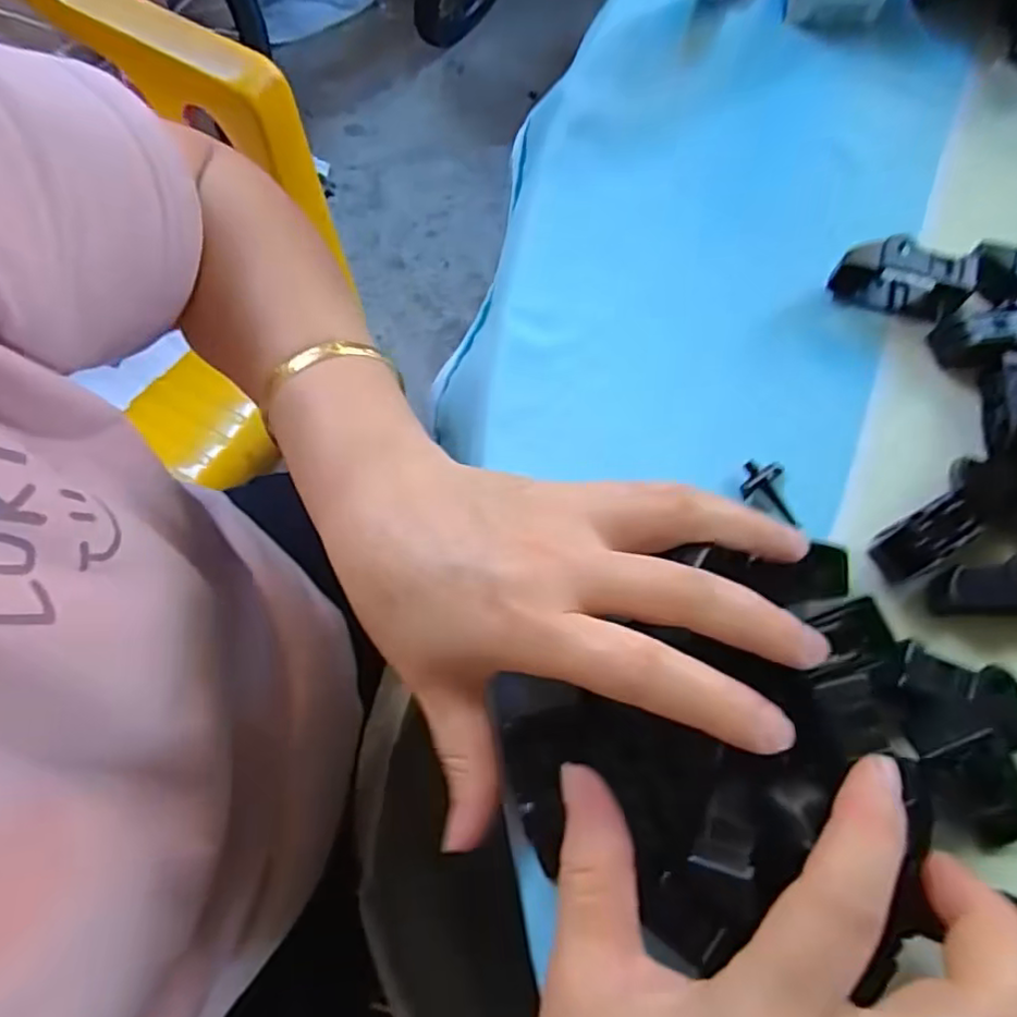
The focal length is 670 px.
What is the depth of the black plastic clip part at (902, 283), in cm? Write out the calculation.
Edges: (839, 260), (971, 294)
Real span ≈ 5.5 cm
Span in the image = √((971 − 839)² + (294 − 260)²) = 136 px
Depth = focal length × real span ÷ span in the image = 670 × 5.5 ÷ 136 = 27.1 cm
